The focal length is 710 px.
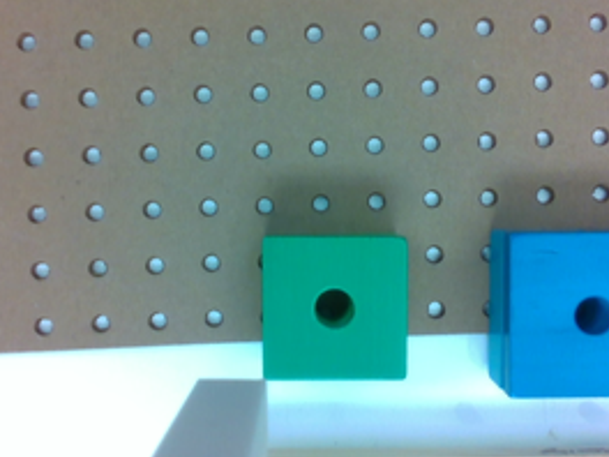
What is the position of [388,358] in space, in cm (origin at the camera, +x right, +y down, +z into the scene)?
(3.4, 5.2, 28.4)

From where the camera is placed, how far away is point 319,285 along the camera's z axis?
0.28m

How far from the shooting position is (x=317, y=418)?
317mm

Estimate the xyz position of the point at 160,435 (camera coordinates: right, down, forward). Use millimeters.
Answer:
(-63, 91, 314)

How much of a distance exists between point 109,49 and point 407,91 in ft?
0.42

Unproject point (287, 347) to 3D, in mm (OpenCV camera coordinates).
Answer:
(-7, 47, 284)

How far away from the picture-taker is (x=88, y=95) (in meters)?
0.31

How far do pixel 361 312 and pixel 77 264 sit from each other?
12.5 centimetres

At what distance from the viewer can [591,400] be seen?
31.8cm

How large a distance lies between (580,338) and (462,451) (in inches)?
2.99

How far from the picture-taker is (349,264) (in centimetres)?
28.1

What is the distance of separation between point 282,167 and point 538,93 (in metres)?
0.12

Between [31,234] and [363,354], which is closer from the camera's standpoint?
[363,354]

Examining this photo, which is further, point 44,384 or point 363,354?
point 44,384

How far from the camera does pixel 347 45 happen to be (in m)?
0.30

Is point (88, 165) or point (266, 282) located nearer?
point (266, 282)

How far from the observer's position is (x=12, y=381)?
0.31 meters

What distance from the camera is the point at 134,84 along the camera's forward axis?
0.999ft

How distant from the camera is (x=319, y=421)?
31.7cm

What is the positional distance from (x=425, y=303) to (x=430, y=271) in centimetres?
1.4
